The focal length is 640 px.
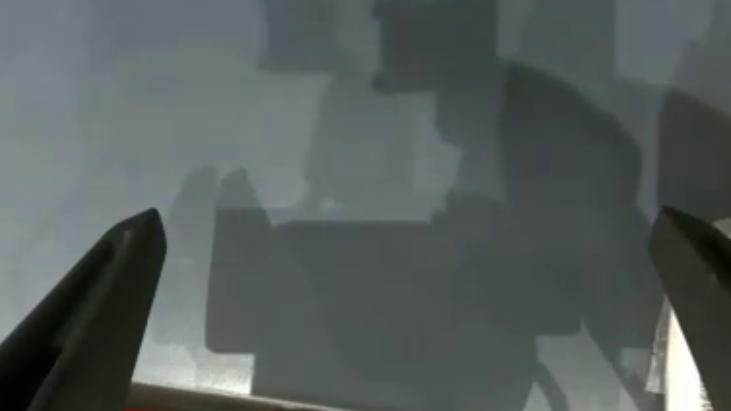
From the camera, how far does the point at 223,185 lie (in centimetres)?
17.3

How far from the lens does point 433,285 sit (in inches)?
6.70

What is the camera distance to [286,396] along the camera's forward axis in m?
0.166

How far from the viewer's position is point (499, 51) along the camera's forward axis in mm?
179

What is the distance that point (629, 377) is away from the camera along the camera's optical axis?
16.6 centimetres

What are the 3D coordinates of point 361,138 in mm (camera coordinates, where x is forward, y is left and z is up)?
(175, 1, 18)

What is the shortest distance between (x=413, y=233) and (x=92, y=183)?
0.089 metres

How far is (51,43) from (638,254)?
171 mm

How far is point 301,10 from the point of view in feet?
0.592

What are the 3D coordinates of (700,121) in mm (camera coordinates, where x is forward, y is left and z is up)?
(175, -92, 23)

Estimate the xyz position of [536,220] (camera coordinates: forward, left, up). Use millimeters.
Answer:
(172, -46, -4)

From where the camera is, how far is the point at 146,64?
17.8 cm

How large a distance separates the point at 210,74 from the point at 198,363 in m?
0.079

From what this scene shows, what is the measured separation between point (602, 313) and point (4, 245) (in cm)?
16.3

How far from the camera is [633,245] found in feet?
0.562

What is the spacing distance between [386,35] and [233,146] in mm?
52

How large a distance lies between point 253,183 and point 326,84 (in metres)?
0.034

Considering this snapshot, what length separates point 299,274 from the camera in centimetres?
17.0
